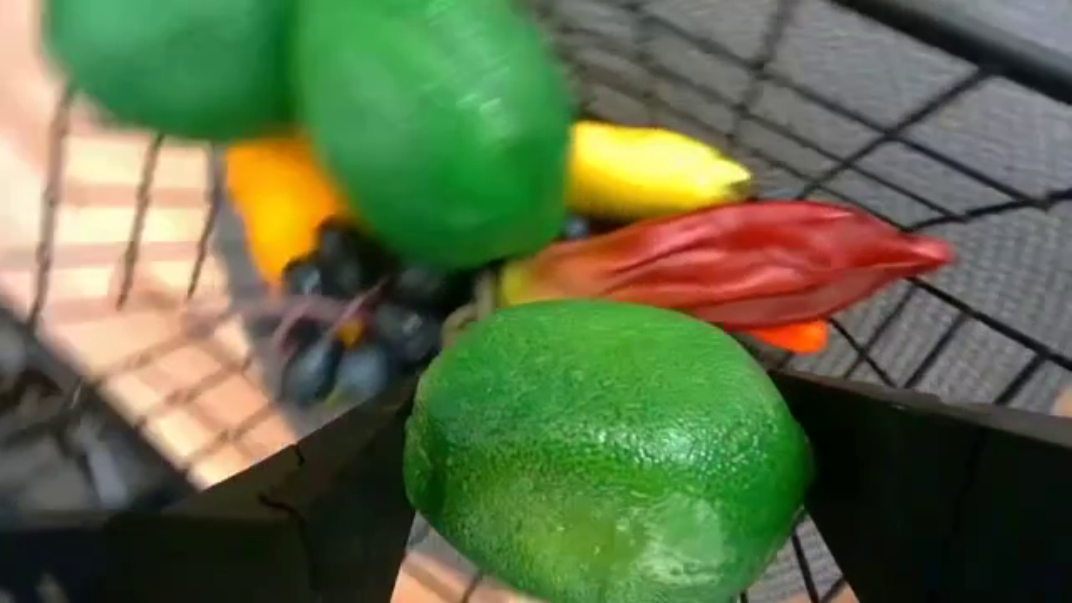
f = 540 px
> How much length does the red chili located at 764,265 have? No need to be exact.
116 mm
> Give your best guess for how wide the red chili located at 764,265 is. No need to be exact.
36 mm
> Give me the range from the camera to the red chili located at 764,265. No need to be exact.
153 mm
